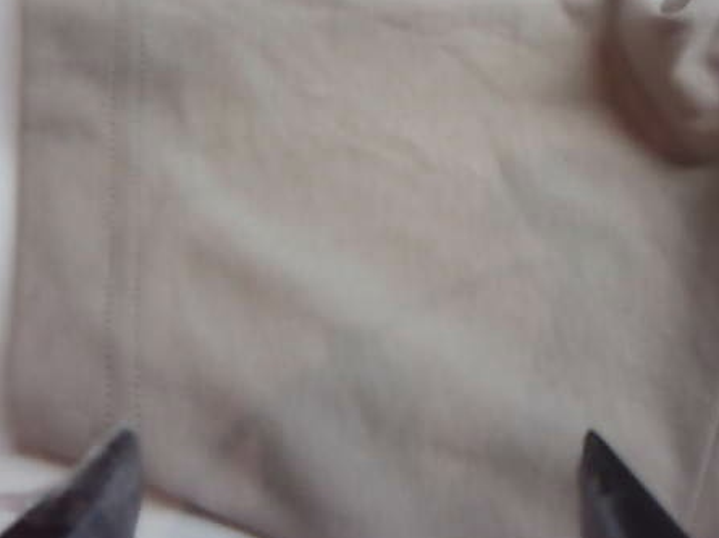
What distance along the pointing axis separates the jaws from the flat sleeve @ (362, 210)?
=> 107 millimetres
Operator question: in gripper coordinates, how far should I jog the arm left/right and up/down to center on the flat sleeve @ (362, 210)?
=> 9 millimetres left, then 31 millimetres down
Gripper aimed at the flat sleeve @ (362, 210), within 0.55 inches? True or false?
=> False
